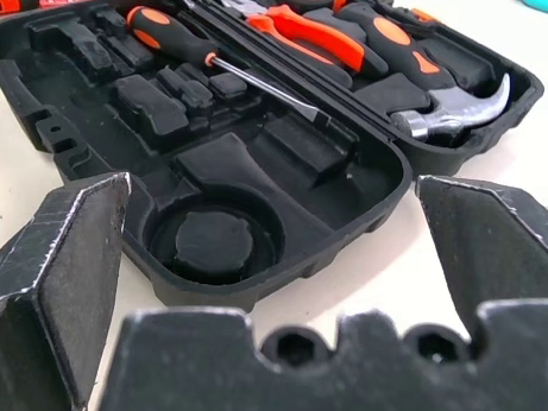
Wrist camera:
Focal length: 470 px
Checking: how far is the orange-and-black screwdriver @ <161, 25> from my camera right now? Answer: 12 inches.
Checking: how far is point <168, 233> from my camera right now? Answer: 8 inches.
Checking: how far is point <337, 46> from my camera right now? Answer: 13 inches.
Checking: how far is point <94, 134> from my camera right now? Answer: 10 inches.
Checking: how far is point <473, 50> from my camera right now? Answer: 13 inches.
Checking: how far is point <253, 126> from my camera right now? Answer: 11 inches.
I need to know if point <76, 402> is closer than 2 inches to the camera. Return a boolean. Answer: False
